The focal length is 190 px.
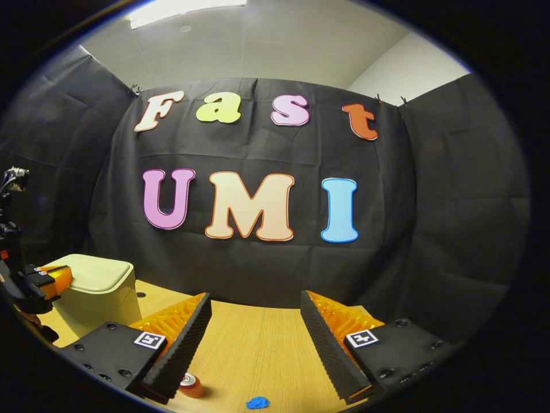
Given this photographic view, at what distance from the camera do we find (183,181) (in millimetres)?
745

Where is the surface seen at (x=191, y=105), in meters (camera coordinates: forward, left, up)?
(0.807, 0.418, 0.628)

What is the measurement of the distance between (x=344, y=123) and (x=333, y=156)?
0.244 m

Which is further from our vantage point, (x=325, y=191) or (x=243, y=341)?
(x=325, y=191)

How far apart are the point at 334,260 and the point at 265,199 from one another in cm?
39.4

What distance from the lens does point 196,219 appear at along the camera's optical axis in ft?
2.395

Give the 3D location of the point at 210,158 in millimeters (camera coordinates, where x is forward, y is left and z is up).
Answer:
(770, 274, 247)

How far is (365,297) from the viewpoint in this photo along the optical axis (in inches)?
28.71

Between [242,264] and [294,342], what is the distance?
0.400 meters

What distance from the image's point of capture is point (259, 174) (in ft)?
2.511

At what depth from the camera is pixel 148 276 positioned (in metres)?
0.692

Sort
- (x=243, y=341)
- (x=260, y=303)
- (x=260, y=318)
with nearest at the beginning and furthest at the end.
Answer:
(x=243, y=341), (x=260, y=318), (x=260, y=303)

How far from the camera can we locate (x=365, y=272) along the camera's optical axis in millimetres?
723

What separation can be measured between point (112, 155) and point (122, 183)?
269 mm

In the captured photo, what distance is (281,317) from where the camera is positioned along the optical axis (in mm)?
626

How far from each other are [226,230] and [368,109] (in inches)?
41.75

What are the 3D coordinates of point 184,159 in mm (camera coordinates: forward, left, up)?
(761, 400, 251)

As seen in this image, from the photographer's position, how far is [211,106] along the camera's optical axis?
809mm

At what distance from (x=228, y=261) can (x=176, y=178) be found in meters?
0.469

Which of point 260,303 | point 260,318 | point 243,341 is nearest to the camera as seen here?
point 243,341

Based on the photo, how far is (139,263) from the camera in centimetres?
69.4

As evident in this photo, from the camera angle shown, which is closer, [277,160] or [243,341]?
[243,341]

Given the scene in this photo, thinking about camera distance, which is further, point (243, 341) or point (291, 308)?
point (291, 308)
